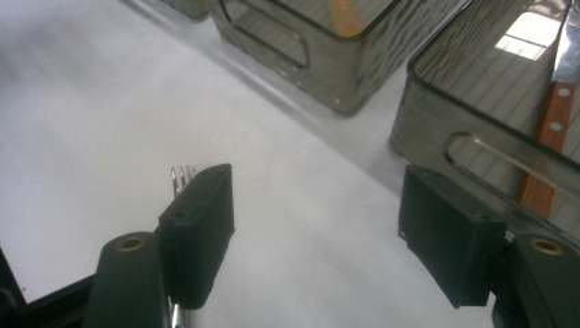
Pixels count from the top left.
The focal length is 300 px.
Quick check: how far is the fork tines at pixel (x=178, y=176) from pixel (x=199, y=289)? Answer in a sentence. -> As the crow flies, the fork tines at pixel (x=178, y=176) to pixel (x=199, y=289) is 0.165 metres.
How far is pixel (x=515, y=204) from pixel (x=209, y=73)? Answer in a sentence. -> Pixel (x=209, y=73) lies at a distance from pixel (x=515, y=204) of about 0.234 metres.
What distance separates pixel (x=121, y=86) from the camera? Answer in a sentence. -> The distance from the camera to pixel (x=121, y=86) comes out to 0.267 metres.
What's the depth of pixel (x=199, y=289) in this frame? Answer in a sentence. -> In this image, the depth of pixel (x=199, y=289) is roughly 0.070 metres.
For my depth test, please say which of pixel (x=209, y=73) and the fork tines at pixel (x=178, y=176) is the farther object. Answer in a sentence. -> Between the fork tines at pixel (x=178, y=176) and pixel (x=209, y=73), the one that lies farther from the camera is pixel (x=209, y=73).
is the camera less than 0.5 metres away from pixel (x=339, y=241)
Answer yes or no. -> Yes.
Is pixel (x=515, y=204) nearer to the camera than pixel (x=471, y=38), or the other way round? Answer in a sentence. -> Depth-wise, of pixel (x=471, y=38) and pixel (x=515, y=204), the nearer is pixel (x=515, y=204).
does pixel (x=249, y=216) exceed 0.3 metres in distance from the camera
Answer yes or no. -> No.
